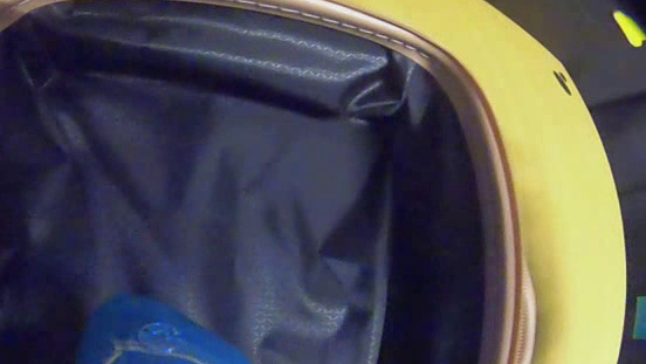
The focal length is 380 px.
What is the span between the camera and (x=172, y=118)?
16.1cm

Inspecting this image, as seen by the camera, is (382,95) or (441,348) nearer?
(441,348)

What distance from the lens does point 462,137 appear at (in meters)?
0.168

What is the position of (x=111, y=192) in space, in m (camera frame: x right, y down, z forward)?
(-0.087, 0.002, 0.141)

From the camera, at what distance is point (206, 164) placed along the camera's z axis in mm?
161

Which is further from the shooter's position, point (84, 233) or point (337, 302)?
point (337, 302)

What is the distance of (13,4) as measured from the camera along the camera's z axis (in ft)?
0.322

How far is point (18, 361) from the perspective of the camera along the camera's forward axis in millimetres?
94

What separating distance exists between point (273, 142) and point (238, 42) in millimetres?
56

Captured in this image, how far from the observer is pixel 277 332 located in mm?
152

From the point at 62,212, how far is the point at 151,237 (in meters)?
0.040

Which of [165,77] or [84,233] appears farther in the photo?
[165,77]

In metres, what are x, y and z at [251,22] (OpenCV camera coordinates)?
(-0.023, -0.080, 0.151)

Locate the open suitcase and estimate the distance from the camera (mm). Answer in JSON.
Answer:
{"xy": [180, 172], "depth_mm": 155}

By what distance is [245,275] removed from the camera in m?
0.154

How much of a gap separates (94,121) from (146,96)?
2.7 cm

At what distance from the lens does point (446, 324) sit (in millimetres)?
152

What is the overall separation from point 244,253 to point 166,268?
34 mm
